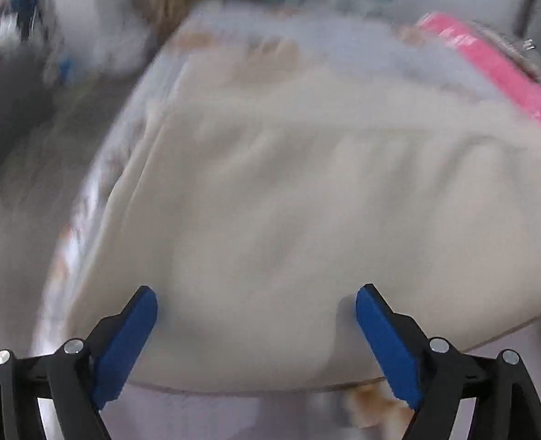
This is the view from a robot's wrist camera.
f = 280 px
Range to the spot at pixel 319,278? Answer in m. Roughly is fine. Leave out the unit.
0.13
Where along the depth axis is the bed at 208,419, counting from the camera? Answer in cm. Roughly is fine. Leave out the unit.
10
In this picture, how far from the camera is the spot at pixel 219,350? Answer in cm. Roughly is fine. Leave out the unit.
11
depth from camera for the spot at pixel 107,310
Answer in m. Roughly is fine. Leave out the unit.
0.10
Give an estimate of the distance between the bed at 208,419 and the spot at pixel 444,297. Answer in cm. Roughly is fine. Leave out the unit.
13
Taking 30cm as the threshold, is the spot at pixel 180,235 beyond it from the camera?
No
